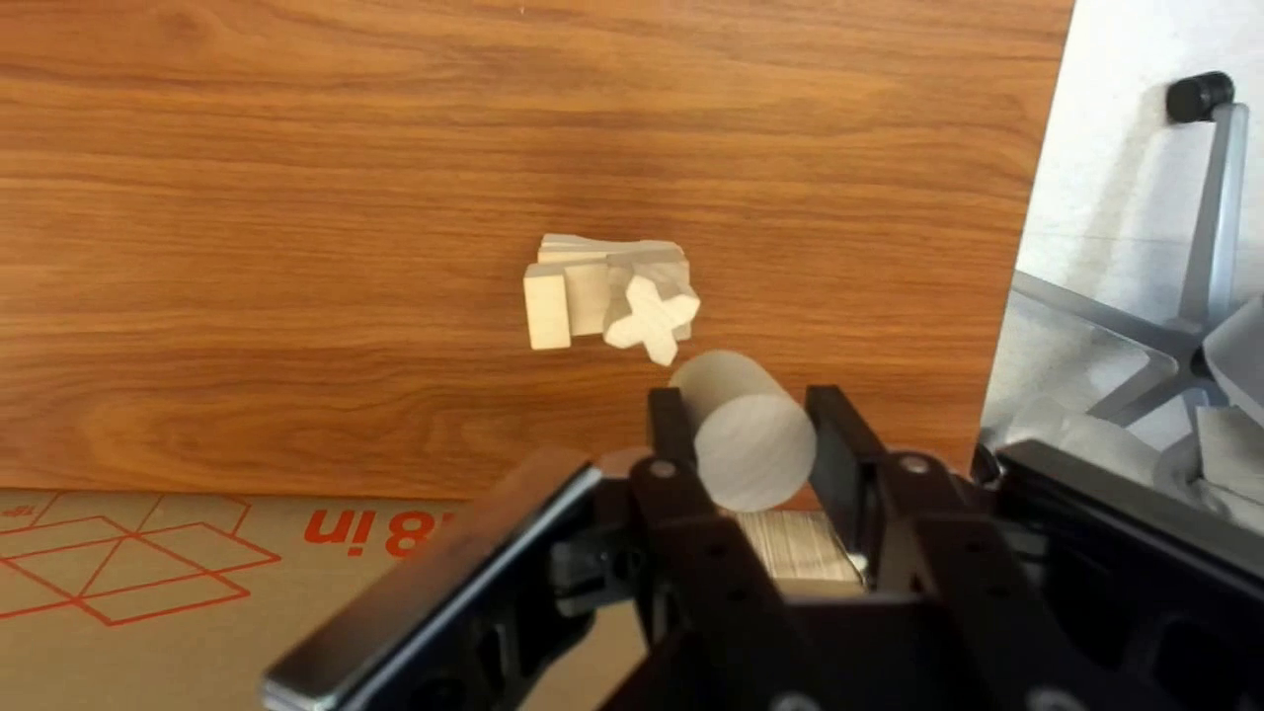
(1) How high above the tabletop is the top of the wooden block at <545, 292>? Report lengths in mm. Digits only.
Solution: 75
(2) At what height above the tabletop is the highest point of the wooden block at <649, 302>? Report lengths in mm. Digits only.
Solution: 119
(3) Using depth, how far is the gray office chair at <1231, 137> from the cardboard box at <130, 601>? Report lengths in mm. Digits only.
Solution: 1336
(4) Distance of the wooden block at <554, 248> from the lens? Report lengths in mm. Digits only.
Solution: 306
